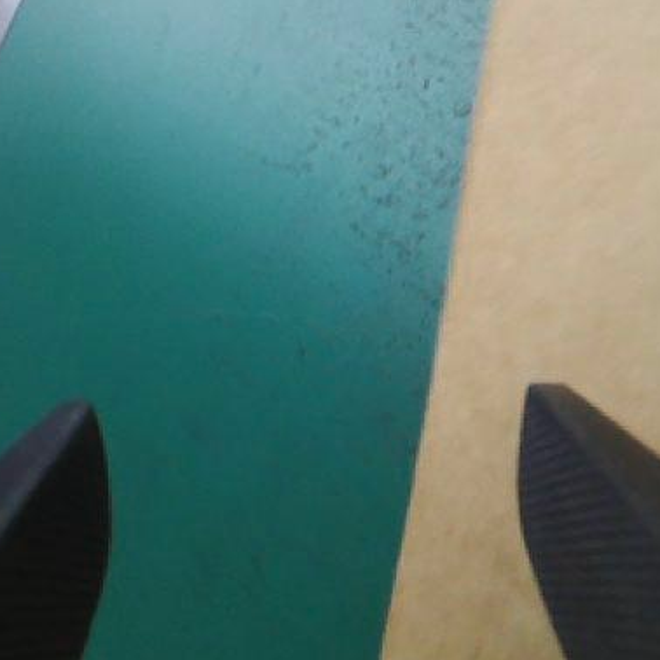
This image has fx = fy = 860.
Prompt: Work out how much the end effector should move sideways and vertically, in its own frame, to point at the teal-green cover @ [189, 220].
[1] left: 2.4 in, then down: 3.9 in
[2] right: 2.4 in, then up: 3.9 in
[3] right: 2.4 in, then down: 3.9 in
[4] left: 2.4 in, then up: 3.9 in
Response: [1] left: 2.4 in, then down: 3.9 in

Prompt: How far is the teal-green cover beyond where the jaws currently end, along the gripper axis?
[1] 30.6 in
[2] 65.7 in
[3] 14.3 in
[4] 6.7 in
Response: [3] 14.3 in

